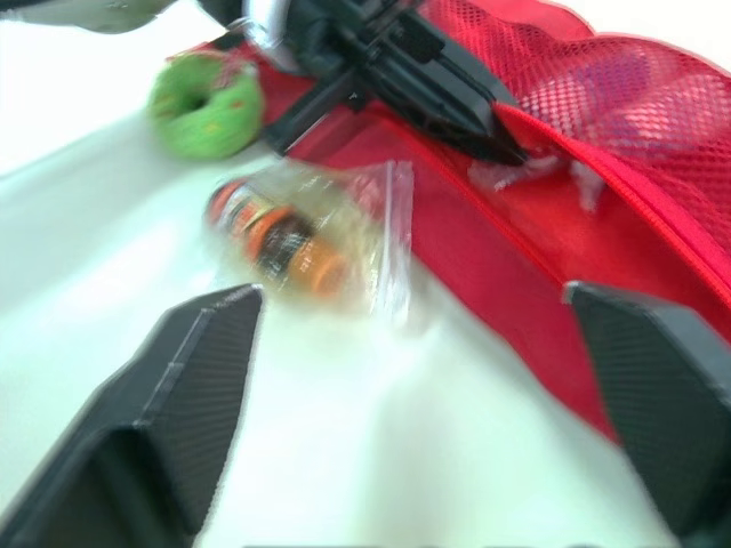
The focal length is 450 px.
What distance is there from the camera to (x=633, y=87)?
189 millimetres

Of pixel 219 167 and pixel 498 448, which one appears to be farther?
pixel 219 167

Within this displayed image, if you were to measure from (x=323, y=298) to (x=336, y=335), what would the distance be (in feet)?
0.056

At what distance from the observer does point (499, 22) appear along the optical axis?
226mm

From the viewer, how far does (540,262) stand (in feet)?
0.530

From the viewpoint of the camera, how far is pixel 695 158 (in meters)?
0.167

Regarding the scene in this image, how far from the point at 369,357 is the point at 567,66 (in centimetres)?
15.7

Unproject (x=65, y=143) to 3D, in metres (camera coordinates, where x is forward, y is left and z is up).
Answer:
(0.244, 0.168, 0.073)

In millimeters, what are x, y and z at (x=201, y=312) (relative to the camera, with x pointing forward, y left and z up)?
(75, 28, -6)

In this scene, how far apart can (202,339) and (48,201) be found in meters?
0.209

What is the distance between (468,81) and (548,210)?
0.199 feet

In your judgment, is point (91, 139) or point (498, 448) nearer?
point (498, 448)

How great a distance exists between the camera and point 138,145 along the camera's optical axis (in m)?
0.237

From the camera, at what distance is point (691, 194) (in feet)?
0.526

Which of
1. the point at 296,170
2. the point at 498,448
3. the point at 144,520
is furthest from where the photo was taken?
the point at 296,170

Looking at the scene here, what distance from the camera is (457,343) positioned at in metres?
0.162

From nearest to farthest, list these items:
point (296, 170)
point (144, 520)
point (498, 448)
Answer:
1. point (144, 520)
2. point (498, 448)
3. point (296, 170)

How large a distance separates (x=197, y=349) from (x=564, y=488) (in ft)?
0.391

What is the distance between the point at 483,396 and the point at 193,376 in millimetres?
109

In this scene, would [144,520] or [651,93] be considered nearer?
[144,520]

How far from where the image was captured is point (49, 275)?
7.74 inches

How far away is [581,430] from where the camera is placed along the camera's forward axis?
0.141 metres

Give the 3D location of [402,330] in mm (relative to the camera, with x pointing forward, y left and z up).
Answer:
(167, -13, -21)
